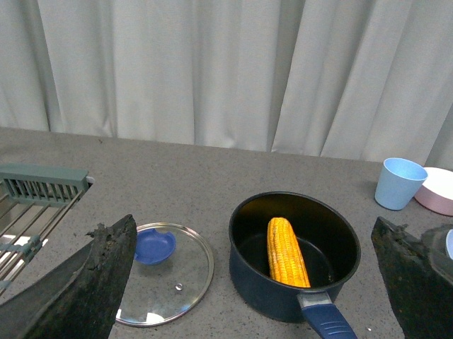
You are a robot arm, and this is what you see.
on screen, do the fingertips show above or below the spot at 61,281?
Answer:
above
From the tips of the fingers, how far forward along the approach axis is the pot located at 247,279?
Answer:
15.3 cm
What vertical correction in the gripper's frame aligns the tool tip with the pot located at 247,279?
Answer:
down 21.4 cm
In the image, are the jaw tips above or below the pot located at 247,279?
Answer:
above
